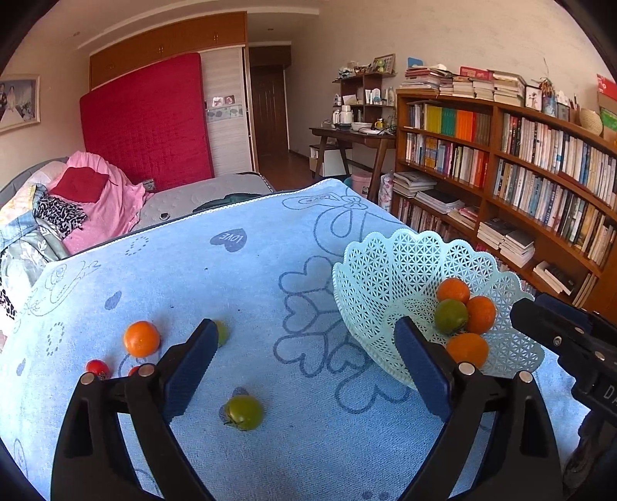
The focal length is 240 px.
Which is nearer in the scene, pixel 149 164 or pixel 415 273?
pixel 415 273

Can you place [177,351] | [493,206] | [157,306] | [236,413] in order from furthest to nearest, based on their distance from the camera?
[493,206], [157,306], [236,413], [177,351]

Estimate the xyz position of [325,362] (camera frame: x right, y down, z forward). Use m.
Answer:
(0.017, 0.095, 0.194)

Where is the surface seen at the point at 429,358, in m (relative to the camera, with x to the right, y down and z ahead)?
(0.047, 0.040, 0.076)

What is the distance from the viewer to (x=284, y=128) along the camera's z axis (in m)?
4.946

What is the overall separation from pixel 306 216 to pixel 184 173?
109.22 inches

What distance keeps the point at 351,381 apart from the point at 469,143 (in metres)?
1.423

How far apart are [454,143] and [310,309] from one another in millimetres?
1479

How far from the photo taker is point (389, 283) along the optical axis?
251 millimetres

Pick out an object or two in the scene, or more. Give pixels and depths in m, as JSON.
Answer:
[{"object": "sky-blue blanket", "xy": [251, 277], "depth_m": 0.297}, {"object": "green tomato", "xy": [244, 412], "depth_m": 0.137}]

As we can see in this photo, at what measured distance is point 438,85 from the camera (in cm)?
101.3

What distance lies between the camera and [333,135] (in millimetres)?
2032

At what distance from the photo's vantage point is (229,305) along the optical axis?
0.258 metres

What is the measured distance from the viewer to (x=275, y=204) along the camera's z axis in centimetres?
48.3

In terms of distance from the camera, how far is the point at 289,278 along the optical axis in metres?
0.291

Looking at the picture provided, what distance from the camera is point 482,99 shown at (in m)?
0.764

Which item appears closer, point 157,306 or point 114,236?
point 157,306

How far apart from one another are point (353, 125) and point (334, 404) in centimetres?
206.5
